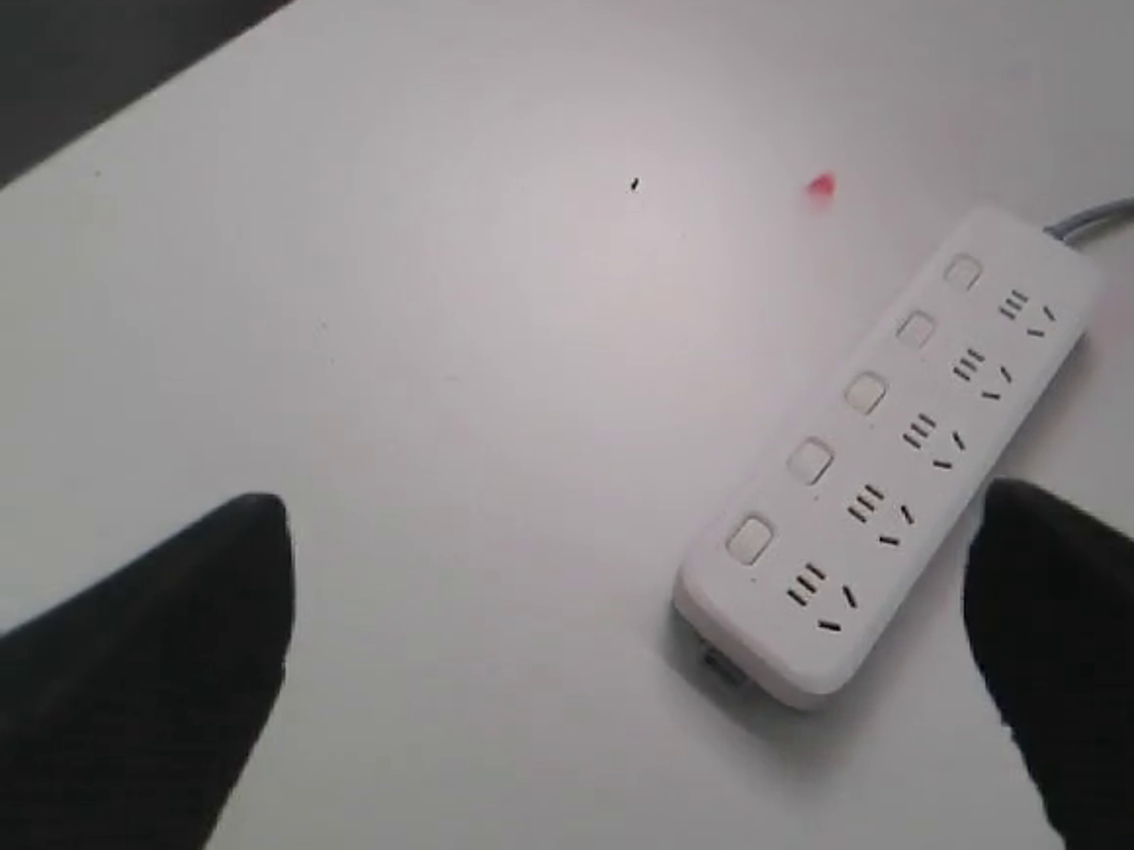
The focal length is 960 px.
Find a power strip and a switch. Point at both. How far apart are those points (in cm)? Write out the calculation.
Power strip: pixel (796, 577), depth ≈ 34.6 cm
Switch: pixel (753, 536), depth ≈ 35.4 cm
Gap across the image ≈ 1.9 cm
Depth gap = 35.4 - 34.6 = 0.8 cm
Straight-line distance = √(gap across the image² + depth gap²) = √(1.9² + 0.8²) = 2.1 cm
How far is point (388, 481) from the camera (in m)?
0.386
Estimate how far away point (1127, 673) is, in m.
0.088
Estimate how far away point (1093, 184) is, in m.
0.527
